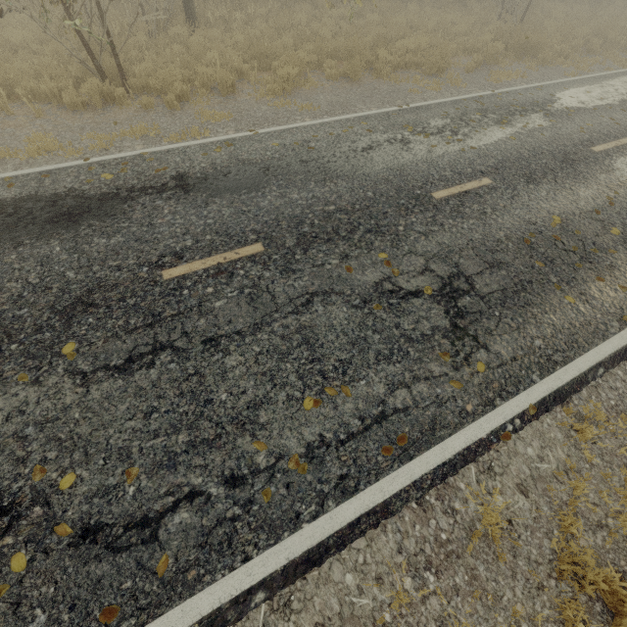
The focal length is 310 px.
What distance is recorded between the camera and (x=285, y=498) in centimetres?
310

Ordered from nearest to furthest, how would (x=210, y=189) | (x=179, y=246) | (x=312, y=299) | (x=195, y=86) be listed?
1. (x=312, y=299)
2. (x=179, y=246)
3. (x=210, y=189)
4. (x=195, y=86)

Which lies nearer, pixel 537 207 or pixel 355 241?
pixel 355 241

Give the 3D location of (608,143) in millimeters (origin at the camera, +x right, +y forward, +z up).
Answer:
(7328, 7777, 4217)

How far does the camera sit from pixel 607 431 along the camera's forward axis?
154 inches

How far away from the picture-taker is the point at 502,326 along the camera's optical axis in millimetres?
4438

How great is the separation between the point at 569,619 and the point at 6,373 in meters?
6.16

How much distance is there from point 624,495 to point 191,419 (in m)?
4.88

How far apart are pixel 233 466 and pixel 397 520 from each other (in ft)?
5.73

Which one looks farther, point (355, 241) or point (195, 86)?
point (195, 86)

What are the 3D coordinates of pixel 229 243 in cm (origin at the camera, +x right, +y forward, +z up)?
(-131, 489, 109)

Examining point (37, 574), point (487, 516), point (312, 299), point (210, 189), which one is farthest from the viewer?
point (210, 189)

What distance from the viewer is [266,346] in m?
3.95

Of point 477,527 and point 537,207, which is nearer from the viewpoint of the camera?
point 477,527

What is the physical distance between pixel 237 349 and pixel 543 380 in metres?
3.95

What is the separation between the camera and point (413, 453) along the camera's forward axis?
3.44m

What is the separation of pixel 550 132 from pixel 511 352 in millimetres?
7094

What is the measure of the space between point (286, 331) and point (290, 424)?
3.85ft

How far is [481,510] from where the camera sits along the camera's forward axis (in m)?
3.15

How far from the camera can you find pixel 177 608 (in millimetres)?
2613

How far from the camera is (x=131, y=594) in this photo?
2.63 m

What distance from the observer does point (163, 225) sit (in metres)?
5.02

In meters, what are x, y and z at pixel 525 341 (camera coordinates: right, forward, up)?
(2.94, 4.35, -0.39)
